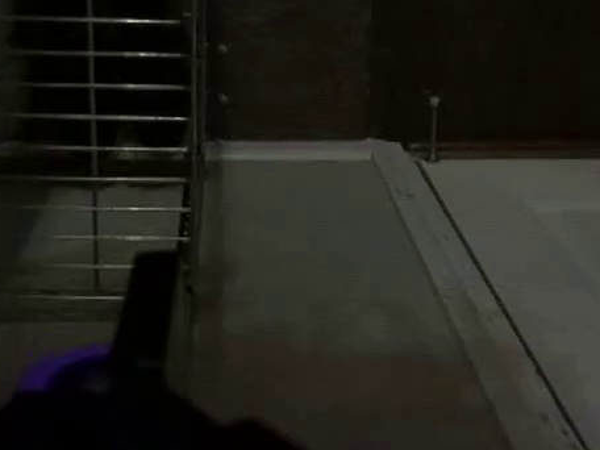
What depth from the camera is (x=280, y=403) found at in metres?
0.841

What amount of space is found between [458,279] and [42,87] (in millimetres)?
624

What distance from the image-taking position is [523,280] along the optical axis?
1109mm

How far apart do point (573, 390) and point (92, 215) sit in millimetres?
621

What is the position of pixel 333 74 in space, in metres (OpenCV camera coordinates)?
(0.053, -0.242, 1.547)

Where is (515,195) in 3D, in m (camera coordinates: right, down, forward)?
(0.304, -0.042, 1.377)

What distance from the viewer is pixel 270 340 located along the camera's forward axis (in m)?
0.949

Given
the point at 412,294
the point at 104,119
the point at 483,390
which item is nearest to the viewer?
the point at 483,390

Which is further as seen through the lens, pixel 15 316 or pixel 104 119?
pixel 104 119

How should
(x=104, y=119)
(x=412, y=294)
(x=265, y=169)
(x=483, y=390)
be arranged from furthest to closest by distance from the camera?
(x=265, y=169)
(x=104, y=119)
(x=412, y=294)
(x=483, y=390)

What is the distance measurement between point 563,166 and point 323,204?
431mm

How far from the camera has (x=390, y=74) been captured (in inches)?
61.20

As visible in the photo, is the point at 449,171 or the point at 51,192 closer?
the point at 51,192

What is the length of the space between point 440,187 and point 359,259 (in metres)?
0.304

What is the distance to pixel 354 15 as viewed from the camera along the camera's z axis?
151.6 centimetres

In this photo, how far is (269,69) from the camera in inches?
60.45

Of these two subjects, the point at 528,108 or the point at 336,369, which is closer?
the point at 336,369

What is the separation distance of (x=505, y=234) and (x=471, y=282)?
16.6 cm

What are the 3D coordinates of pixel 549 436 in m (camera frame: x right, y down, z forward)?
(0.206, 0.175, 0.811)

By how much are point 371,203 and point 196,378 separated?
1.700 feet

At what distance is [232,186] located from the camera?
4.494 ft

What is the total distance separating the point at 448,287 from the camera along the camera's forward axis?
3.535ft

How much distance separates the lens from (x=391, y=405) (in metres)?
0.845
